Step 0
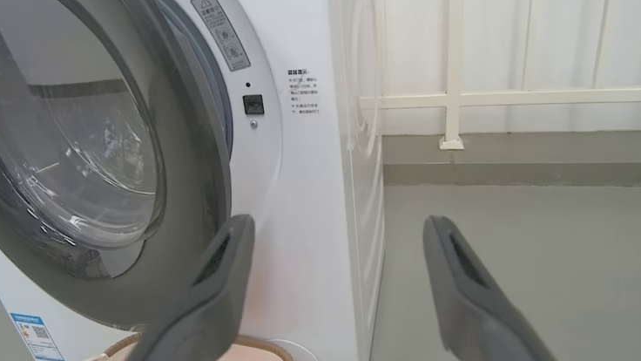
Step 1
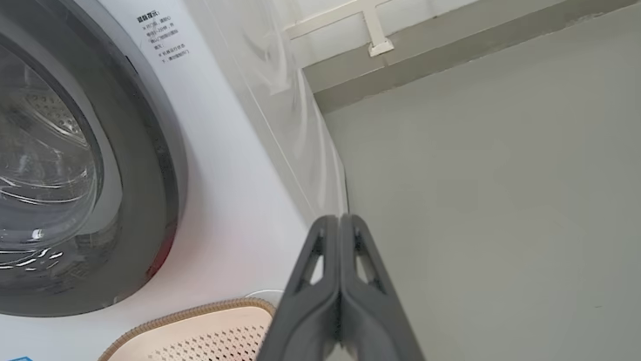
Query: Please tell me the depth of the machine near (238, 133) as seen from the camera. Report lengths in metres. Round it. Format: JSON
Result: {"answer_m": 0.4}
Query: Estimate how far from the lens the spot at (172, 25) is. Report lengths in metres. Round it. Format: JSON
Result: {"answer_m": 0.4}
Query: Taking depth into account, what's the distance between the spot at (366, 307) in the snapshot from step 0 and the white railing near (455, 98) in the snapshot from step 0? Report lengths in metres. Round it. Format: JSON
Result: {"answer_m": 0.9}
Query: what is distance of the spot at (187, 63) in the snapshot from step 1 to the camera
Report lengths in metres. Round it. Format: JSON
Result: {"answer_m": 0.4}
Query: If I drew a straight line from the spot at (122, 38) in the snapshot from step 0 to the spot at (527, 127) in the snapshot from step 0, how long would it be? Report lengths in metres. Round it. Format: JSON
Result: {"answer_m": 1.4}
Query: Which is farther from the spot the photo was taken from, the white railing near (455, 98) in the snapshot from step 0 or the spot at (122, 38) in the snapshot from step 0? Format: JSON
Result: {"answer": "white railing near (455, 98) in the snapshot from step 0"}
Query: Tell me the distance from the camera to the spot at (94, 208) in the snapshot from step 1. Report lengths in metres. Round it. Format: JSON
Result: {"answer_m": 0.5}
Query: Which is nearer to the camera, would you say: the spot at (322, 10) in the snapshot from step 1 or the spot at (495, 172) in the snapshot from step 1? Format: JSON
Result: {"answer": "spot at (495, 172) in the snapshot from step 1"}
